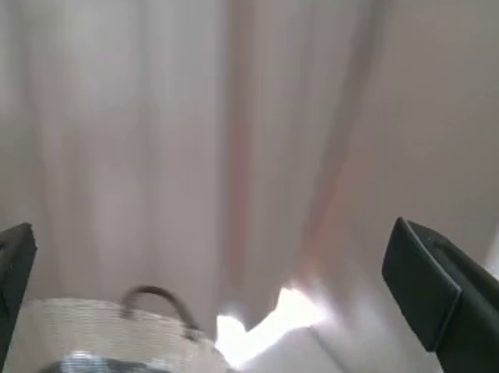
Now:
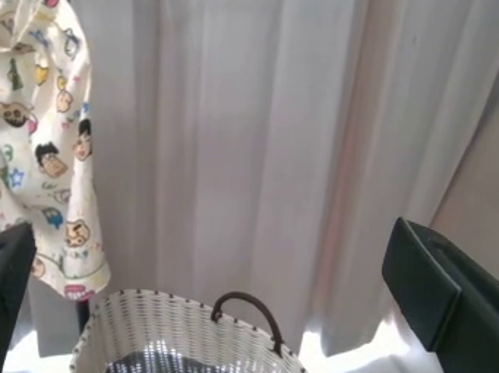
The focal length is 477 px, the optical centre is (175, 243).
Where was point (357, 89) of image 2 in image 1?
[232, 72]
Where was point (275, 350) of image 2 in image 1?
[188, 336]
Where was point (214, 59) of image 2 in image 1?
[87, 54]
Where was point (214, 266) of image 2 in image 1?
[120, 262]
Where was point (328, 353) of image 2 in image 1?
[247, 328]
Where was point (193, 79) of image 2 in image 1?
[69, 77]
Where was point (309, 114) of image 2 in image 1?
[189, 101]
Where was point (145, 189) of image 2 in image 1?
[37, 194]
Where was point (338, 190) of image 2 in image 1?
[228, 171]
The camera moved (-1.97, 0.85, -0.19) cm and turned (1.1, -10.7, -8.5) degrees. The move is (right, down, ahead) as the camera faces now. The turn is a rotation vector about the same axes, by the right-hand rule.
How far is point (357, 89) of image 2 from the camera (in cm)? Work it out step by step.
Same point in image 1: (232, 72)
Lens distortion: small
Without the rotation = (232, 72) rotated by (-1.1, 10.7, 8.5) degrees = (350, 92)
Parallax in x = 350 − 357 = -7 px, too small to triangulate
Depth ≈ 103.1 cm
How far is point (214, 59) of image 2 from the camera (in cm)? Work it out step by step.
Same point in image 1: (87, 54)
Lens distortion: small
Without the rotation = (87, 54) rotated by (-1.1, 10.7, 8.5) degrees = (205, 62)
Parallax in x = 205 − 214 = -9 px, too small to triangulate
Depth ≈ 93.7 cm
